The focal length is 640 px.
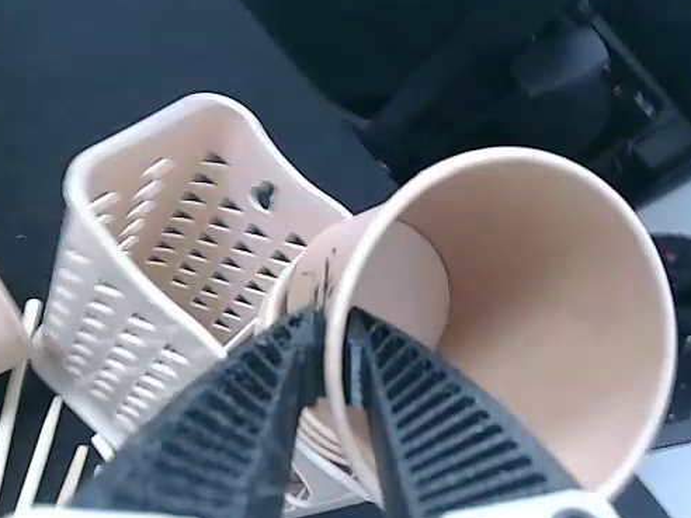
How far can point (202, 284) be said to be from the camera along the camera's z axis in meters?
0.351

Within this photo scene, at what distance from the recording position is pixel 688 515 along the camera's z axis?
932mm

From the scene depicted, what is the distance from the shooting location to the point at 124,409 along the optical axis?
0.973ft

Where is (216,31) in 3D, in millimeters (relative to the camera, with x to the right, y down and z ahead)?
(-94, -167, 466)

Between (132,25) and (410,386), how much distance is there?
1.319 feet

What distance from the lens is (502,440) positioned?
0.094 m

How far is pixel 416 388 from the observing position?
0.353 ft

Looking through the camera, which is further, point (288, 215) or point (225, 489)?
point (288, 215)

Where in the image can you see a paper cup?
(542, 305)

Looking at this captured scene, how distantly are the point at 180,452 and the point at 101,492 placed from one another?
0.44 inches

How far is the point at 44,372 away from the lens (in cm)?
31.4

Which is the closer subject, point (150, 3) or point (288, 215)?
point (288, 215)

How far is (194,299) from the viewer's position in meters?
0.360

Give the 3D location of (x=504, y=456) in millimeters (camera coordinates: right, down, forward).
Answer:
(23, 28, 92)

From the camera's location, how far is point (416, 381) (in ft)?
0.358

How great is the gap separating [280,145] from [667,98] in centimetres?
116.7
